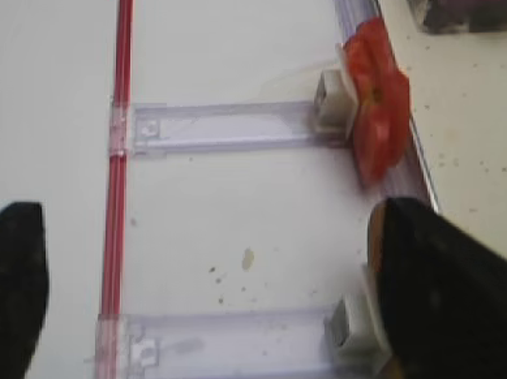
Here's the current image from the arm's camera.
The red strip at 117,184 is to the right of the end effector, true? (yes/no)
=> no
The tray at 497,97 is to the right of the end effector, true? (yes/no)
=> yes
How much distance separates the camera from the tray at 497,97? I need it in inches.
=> 17.1
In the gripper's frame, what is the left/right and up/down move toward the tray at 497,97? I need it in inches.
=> 7.7 right / 3.5 down
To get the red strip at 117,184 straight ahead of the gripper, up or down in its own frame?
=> down
